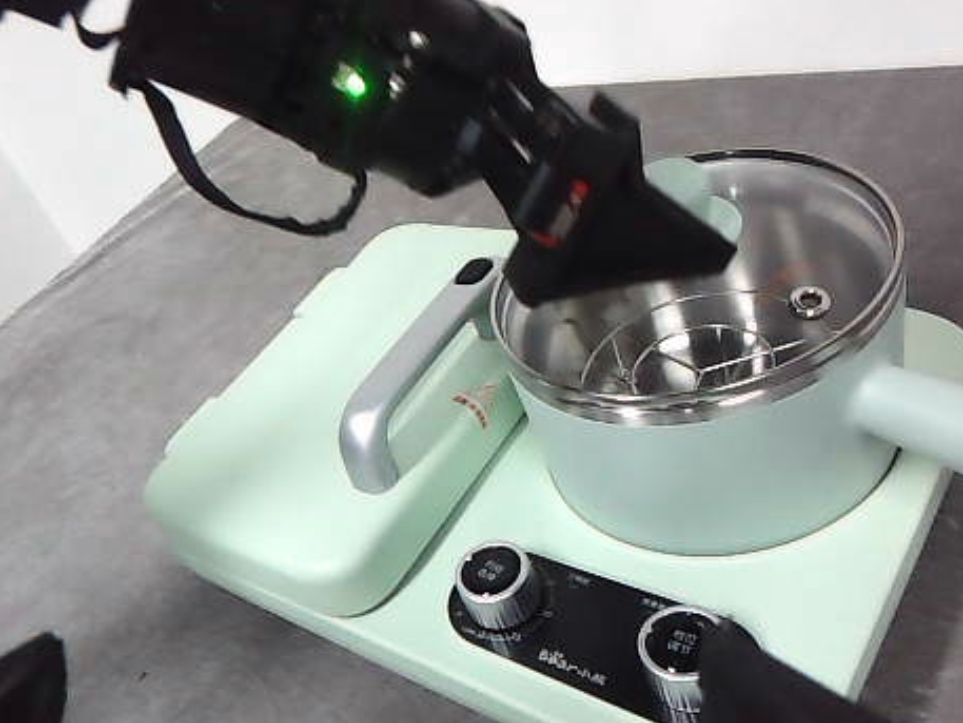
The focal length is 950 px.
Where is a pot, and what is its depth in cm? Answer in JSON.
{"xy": [717, 414], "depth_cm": 33.6}
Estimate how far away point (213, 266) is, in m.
0.866
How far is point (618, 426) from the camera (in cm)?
35.5
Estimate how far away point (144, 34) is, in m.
0.290
